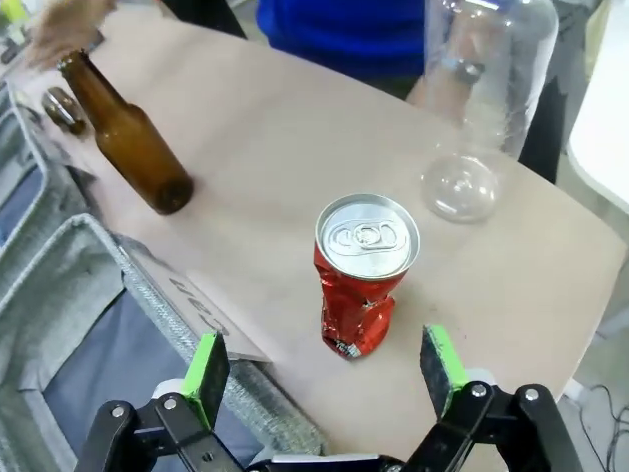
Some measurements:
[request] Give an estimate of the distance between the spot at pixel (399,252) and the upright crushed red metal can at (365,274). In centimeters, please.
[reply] 2.2 cm
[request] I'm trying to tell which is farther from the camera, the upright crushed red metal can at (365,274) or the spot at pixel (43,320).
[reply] the spot at pixel (43,320)
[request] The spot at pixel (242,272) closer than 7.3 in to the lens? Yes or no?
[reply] no
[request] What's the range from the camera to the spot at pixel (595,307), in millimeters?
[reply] 242 mm
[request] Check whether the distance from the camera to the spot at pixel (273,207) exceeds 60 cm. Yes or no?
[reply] no
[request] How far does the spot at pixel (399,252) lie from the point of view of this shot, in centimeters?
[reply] 17.1 cm
